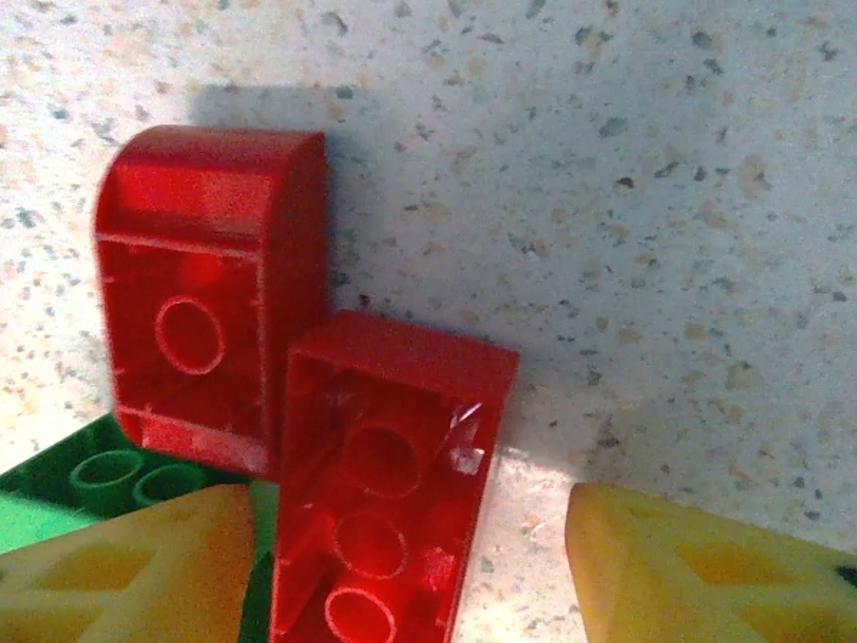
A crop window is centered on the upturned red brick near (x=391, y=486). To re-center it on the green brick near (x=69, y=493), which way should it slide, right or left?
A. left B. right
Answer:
A
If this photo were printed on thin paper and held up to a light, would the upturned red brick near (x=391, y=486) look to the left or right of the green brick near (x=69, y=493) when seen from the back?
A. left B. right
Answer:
A
